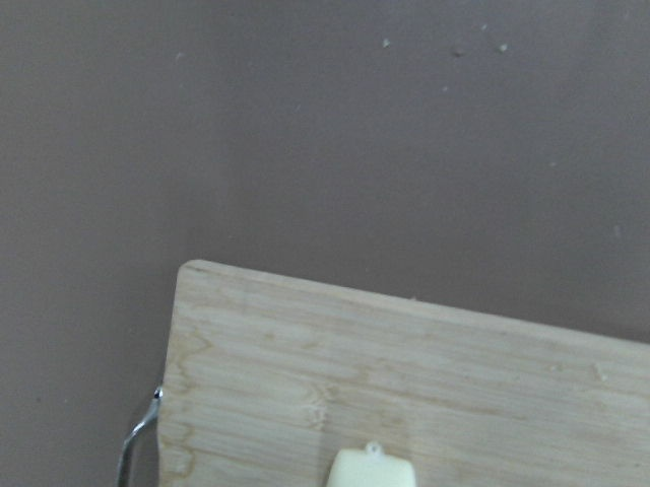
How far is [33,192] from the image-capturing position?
0.234 m

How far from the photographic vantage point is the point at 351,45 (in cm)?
21.3

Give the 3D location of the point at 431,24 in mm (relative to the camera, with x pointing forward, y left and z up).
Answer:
(209, -47, 97)

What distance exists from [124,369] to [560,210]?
22.2 centimetres

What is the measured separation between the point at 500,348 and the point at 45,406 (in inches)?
8.95

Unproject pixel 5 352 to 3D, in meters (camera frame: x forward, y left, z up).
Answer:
(0.243, 0.166, -0.057)

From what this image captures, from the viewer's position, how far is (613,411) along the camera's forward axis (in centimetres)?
19.6

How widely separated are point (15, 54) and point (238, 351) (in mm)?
182

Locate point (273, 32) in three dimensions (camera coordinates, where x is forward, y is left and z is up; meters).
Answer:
(0.216, 0.024, 0.096)

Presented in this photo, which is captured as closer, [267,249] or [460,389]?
[460,389]

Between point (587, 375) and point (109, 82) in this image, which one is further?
point (109, 82)

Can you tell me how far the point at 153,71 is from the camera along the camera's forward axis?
0.731ft

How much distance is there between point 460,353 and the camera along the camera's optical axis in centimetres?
20.0

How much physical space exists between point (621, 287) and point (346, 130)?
142 mm

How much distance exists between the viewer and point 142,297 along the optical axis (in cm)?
23.2

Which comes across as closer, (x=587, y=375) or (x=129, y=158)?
(x=587, y=375)

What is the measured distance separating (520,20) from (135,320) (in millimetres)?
227

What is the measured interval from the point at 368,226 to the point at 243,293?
65mm

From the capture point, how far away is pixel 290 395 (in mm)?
208

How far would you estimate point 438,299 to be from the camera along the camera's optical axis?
217 millimetres

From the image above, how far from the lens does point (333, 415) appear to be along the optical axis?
20.7 centimetres
